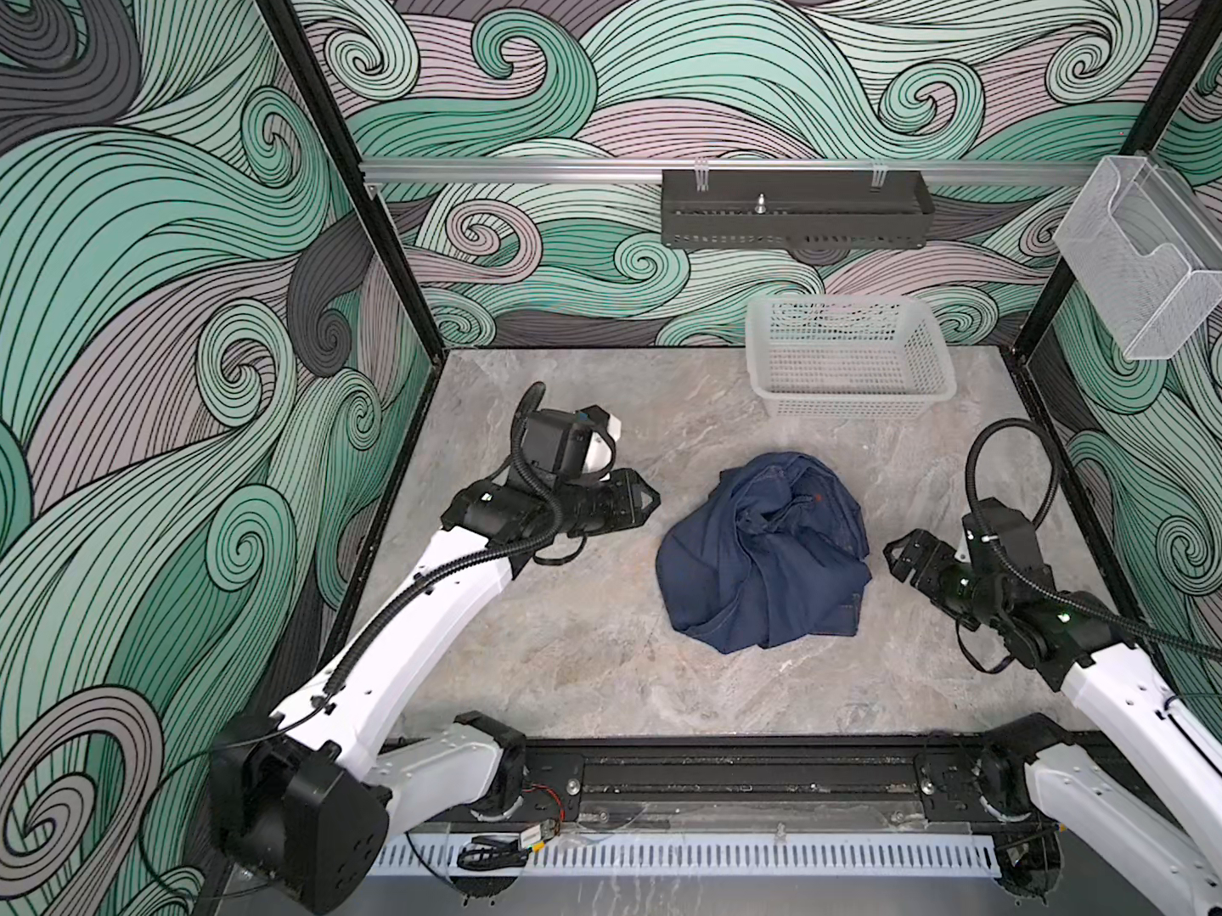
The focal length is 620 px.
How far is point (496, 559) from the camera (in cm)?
50.7
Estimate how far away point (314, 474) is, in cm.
90.4
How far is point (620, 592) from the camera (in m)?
0.92
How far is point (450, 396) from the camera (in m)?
1.17
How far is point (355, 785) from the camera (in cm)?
39.4
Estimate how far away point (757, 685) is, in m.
0.83
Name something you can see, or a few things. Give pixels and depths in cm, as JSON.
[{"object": "white perforated plastic basket", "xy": [810, 355], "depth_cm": 123.9}]
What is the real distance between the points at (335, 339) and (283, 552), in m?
0.32
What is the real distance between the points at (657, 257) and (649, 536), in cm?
50.8
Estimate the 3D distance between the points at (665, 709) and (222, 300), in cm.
74.4
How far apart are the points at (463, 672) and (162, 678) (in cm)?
31.9
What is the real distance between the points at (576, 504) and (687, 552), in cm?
33.2
